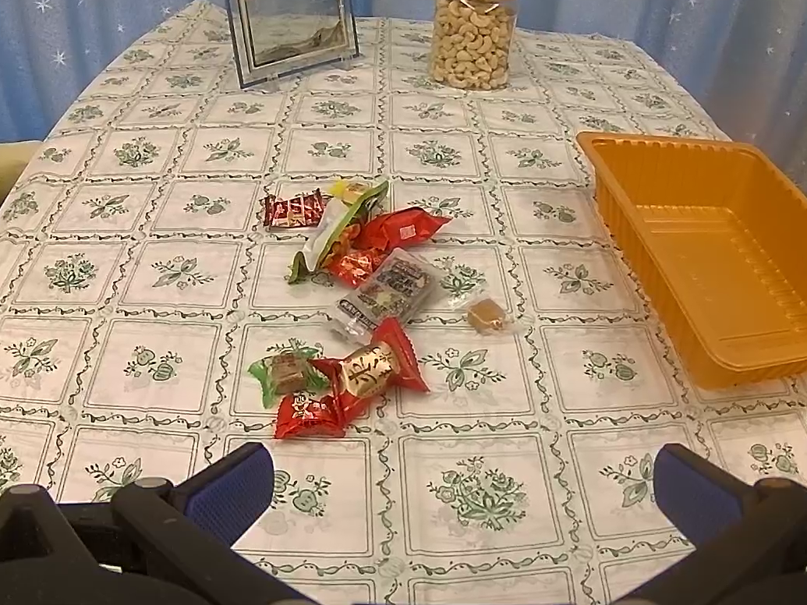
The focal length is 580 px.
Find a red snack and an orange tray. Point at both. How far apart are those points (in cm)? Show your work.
Red snack: pixel (282, 213), depth ≈ 43.6 cm
Orange tray: pixel (759, 290), depth ≈ 46.2 cm
Offset in the image plane ≈ 40.3 cm
Depth offset = 46.2 − 43.6 = 2.6 cm
Total distance = √(offset in the image plane² + depth offset²) = √(40.3² + 2.6²) = 40.4 cm
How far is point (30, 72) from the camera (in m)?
0.811
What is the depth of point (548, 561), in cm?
27.9
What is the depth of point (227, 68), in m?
0.636
